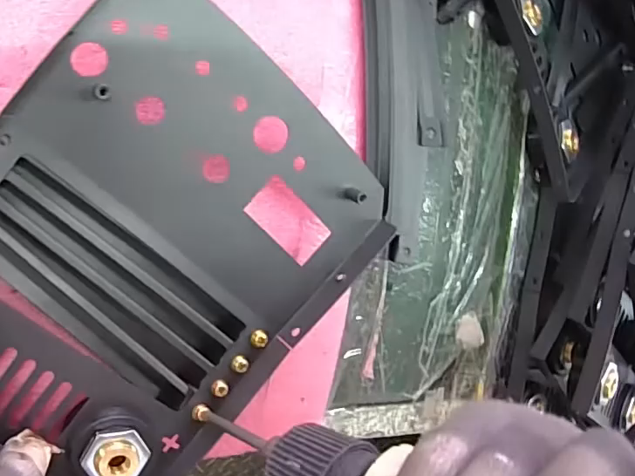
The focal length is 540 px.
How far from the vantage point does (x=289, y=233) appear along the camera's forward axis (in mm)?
249

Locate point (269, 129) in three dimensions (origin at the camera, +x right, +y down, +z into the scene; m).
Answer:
(-0.017, -0.043, 0.209)

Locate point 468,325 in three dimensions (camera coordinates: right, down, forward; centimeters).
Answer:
(9.9, 5.1, 33.1)

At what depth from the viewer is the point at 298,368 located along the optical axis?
0.862 ft

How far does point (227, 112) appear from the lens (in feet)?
0.65

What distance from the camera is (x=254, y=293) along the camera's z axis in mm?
228

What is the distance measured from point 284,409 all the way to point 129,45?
0.19 metres

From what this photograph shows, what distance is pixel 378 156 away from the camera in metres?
0.27

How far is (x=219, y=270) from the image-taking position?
8.55 inches

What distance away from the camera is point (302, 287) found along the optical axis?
24.0cm

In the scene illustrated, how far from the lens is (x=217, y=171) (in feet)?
0.67

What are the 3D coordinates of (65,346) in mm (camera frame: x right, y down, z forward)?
(-97, 41, 187)

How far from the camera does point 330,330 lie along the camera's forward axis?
0.27 meters
